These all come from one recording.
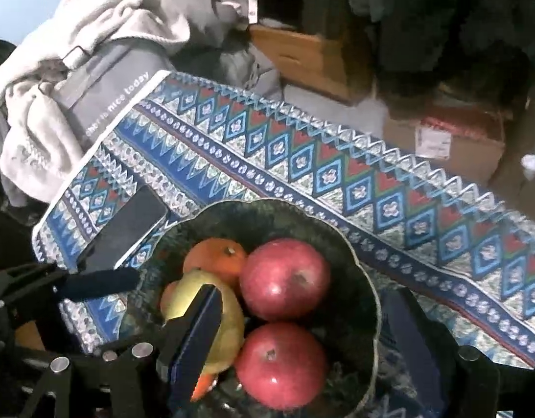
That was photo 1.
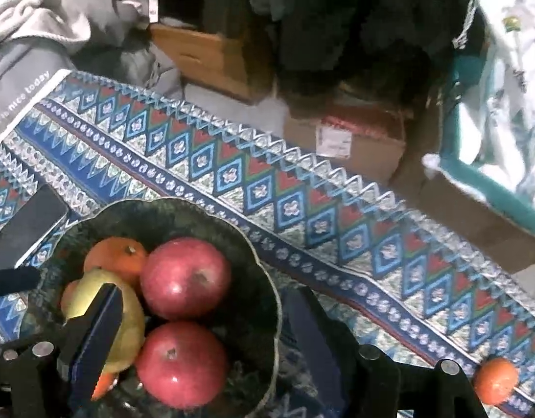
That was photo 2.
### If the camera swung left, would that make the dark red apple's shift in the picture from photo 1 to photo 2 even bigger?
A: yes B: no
B

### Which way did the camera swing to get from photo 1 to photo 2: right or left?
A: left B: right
B

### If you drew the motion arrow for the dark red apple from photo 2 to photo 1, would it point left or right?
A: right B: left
A

